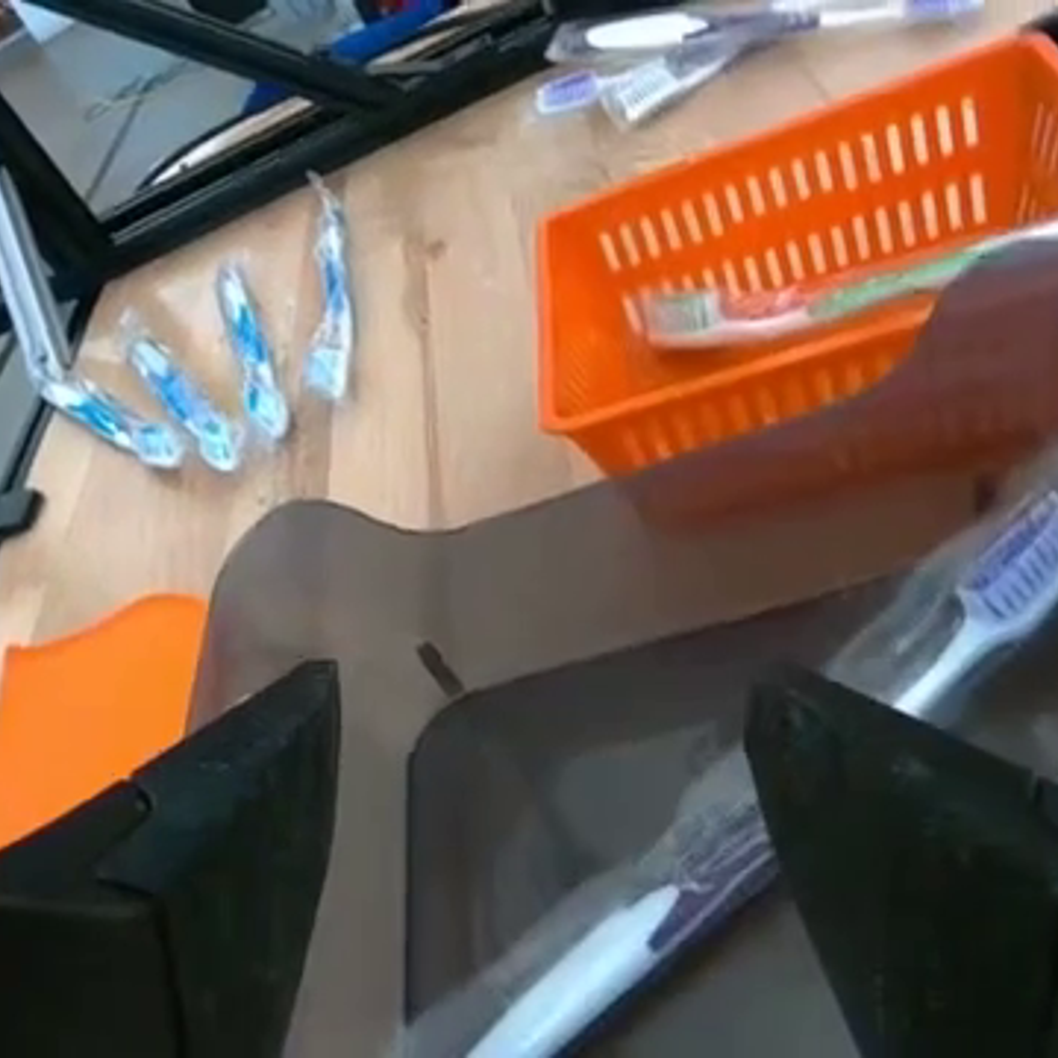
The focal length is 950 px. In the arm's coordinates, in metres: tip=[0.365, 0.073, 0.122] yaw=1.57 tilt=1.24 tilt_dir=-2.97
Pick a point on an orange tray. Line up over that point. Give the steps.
Orange tray: at (827, 207)
Going straight down, the gripper lands at: (776, 1042)
Offset right in the image ≈ 0.083 m
Offset up in the image ≈ 0.224 m
Image right, in the arm's axes = (cos(yaw), sin(yaw)) = (cos(1.57), sin(1.57)) = (0.001, 1.000)
Image up, in the arm's axes = (-sin(yaw), cos(yaw)) = (-1.000, 0.001)
Move = offset right × image right + offset up × image up = 0.083 × (0.001, 1.000) + 0.224 × (-1.000, 0.001) = (-0.224, 0.083) m
New position = tip + move = (0.365, 0.073) + (-0.224, 0.083) = (0.141, 0.156) m
Distance to move = √((-0.224)² + 0.083²) = 0.239 m
Lined up before moving (within 0.02 m)? 0.239 ≥ 0.02, so no
